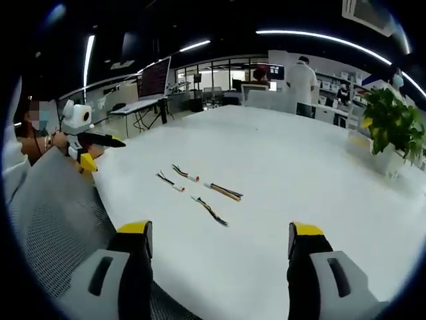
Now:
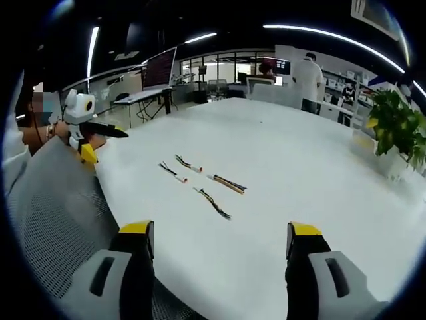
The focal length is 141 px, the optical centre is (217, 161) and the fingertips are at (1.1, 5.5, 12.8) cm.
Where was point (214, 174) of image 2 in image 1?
[211, 183]
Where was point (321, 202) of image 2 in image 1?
[317, 204]
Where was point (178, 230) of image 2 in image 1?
[177, 237]
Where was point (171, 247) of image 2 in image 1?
[170, 253]
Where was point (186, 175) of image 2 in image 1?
[184, 184]
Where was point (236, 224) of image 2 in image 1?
[234, 230]
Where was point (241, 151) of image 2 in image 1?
[237, 158]
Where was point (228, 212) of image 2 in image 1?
[225, 219]
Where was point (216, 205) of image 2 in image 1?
[213, 213]
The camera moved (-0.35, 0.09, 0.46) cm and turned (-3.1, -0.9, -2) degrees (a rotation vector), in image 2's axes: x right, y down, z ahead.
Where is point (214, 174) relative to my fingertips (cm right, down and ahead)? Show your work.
Match in image 1: (211, 183)
Lens distortion: small
Without the rotation = (211, 183) rotated by (3.1, 0.9, 2) degrees = (213, 175)
Parallax in x = 213 - 214 = -1 px, too small to triangulate
Depth ≈ 28.3 cm
Right of the camera = (x - centre x) * depth / focal length = (214 - 217) * 28.3 / 141 = -0.6 cm
Down from the camera = (y - centre y) * depth / focal length = (174 - 161) * 28.3 / 141 = 2.6 cm
Offset = (right, down, depth) - fingertips = (-0.6, 2.6, 28.3) - (1.1, 5.5, 12.8) = (-1.7, -2.9, 15.5) cm
If I closed now, would that point be between the fingertips? no
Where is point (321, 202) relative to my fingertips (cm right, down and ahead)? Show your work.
Match in image 1: (317, 204)
Lens distortion: too large to triangulate
Depth ≈ 20.4 cm
Right of the camera ≈ 19.5 cm
Down from the camera ≈ 7.7 cm
Offset = (right, down, depth) - fingertips = (19.5, 7.7, 20.4) - (1.1, 5.5, 12.8) = (18.4, 2.2, 7.6) cm
If I closed now, would that point be between the fingertips? no
